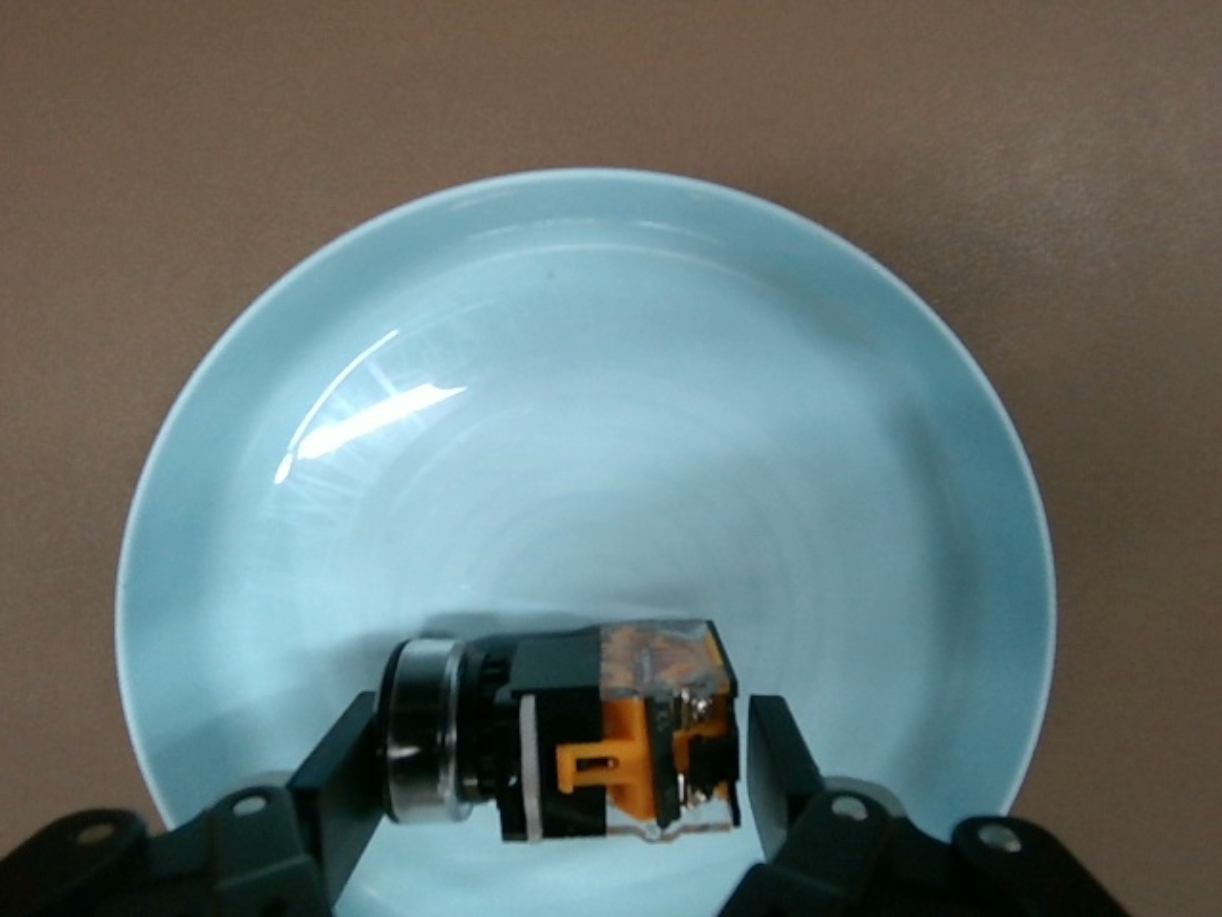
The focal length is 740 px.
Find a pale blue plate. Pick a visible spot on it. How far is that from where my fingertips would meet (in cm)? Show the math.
Where the fingertips would meet: pixel (570, 746), depth ~ 16.4 cm
Pale blue plate: pixel (548, 400), depth ~ 15.0 cm
Forward = object depth - fingertip depth = 15.0 - 16.4 = -1.4 cm
Right of the fingertips ~ -0.3 cm
Down from the fingertips ~ -7.6 cm
Straight-line distance = sqrt(forward**2 + right**2 + down**2) = sqrt((-1.4)**2 + (-0.3)**2 + (-7.6)**2) = 7.7 cm
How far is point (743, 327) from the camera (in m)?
0.147
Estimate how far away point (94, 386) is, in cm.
15.3
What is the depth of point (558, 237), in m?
0.140
